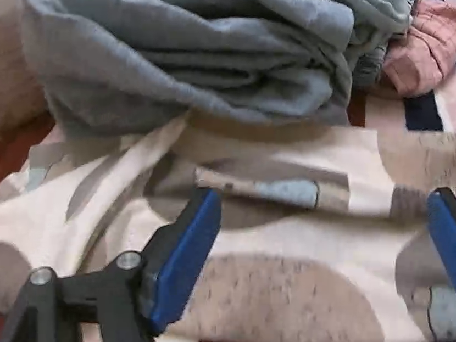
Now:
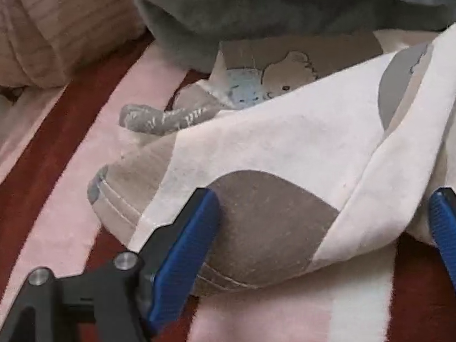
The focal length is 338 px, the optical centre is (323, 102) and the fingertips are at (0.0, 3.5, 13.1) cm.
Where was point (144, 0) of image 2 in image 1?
[48, 88]
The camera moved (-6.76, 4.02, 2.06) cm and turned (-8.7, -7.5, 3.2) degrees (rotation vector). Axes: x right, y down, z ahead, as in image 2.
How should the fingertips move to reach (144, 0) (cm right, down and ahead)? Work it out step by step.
Match in image 1: (48, 88)
Lens distortion: too large to triangulate
Depth ≈ 20.7 cm
Right of the camera ≈ -12.7 cm
Down from the camera ≈ -7.2 cm
Offset = (right, down, depth) - fingertips = (-12.7, -7.2, 20.7) - (0.0, 3.5, 13.1) = (-12.7, -10.7, 7.6) cm
Is that point where the fingertips would close? no
